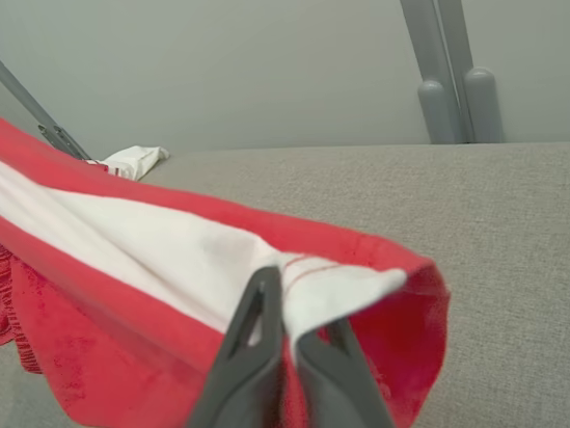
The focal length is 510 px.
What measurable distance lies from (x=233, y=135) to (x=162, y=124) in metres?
0.18

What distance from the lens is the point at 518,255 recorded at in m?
0.35

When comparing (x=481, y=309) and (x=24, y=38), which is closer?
(x=481, y=309)

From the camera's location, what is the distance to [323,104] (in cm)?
87.2

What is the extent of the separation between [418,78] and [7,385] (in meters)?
0.65

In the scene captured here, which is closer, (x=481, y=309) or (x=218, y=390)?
(x=218, y=390)

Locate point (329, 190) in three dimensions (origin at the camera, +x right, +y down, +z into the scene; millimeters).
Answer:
(41, -21, 476)

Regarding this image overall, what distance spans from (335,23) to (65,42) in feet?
1.94

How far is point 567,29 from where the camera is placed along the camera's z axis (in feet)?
2.05

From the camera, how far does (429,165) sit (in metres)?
0.46

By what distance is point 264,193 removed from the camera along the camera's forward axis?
0.51 metres

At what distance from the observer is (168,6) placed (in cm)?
84.9

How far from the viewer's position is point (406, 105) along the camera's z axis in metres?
0.80

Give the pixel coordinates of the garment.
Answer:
[125, 252]

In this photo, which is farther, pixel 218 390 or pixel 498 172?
pixel 498 172

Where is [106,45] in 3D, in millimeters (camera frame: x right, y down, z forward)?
(-345, -324, 989)

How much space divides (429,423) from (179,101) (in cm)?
86.4

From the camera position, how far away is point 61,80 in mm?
1138
